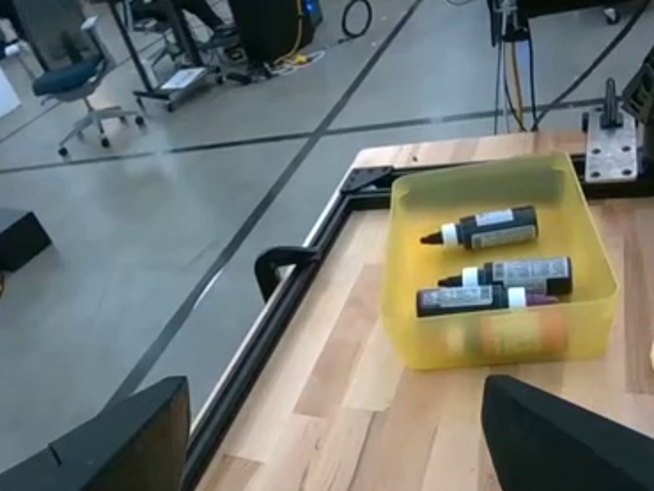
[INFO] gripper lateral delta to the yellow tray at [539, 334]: 193 mm right
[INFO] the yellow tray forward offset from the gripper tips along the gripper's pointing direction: 329 mm
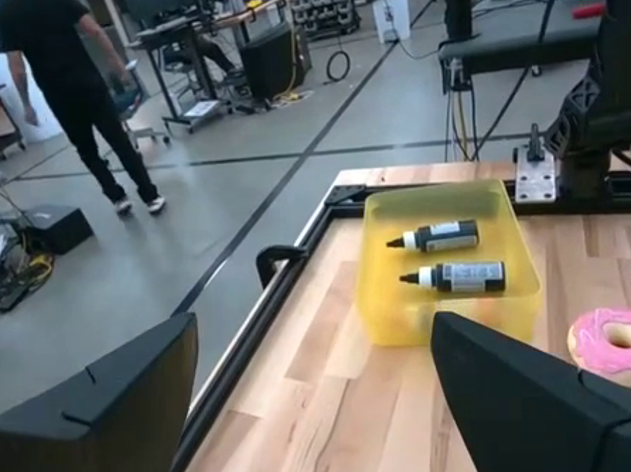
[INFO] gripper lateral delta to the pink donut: 312 mm right
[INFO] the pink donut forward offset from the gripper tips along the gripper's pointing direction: 272 mm
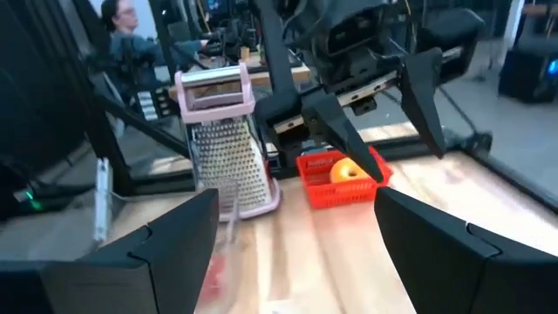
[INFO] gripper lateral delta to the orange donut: 117 mm right
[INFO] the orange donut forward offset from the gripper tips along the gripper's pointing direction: 394 mm
